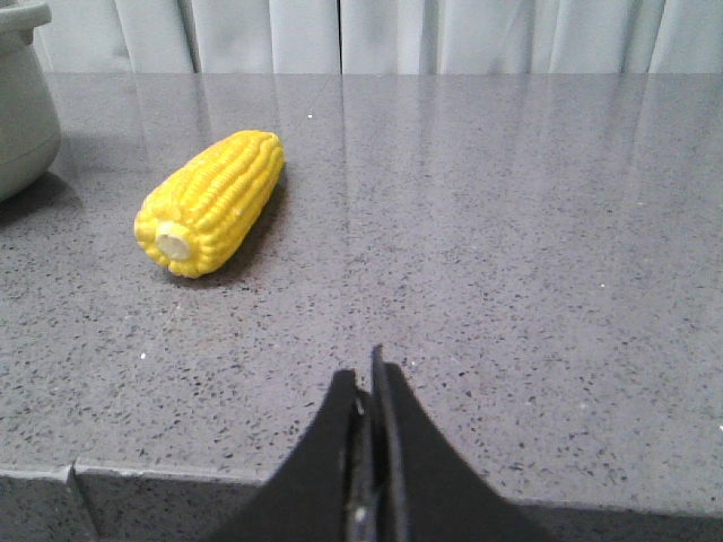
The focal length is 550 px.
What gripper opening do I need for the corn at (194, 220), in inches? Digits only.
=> 2.0
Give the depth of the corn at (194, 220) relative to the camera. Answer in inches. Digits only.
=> 10.6
